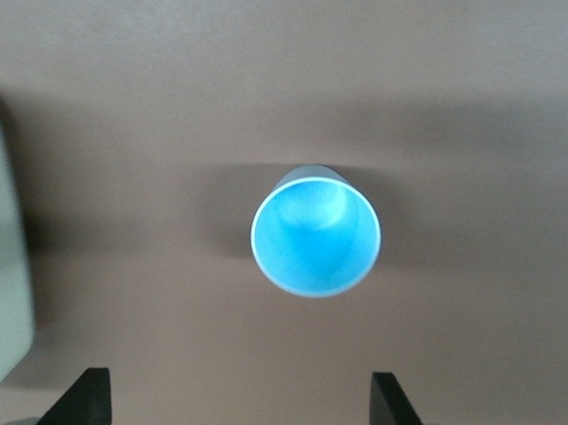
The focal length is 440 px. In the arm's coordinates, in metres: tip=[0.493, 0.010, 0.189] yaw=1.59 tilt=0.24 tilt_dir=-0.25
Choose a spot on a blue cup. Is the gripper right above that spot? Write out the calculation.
Blue cup: at (314, 234)
Where the gripper would land: (263, 268)
Gap right in the picture ≈ 0.034 m
Gap up in the picture ≈ -0.004 m
Picture right, in the arm's axes = (cos(yaw), sin(yaw)) = (cos(1.59), sin(1.59)) = (-0.019, 1.000)
Picture up, in the arm's axes = (-sin(yaw), cos(yaw)) = (-1.000, -0.019)
Move = gap right × picture right + gap up × picture up = 0.034 × (-0.019, 1.000) + (-0.004) × (-1.000, -0.019) = (0.003, 0.034) m
New position = tip + move = (0.493, 0.010) + (0.003, 0.034) = (0.496, 0.044) m
Length of the move = √(0.003² + 0.034²) = 0.034 m
Lined up (within 0.02 m)? 0.034 ≥ 0.02, so no
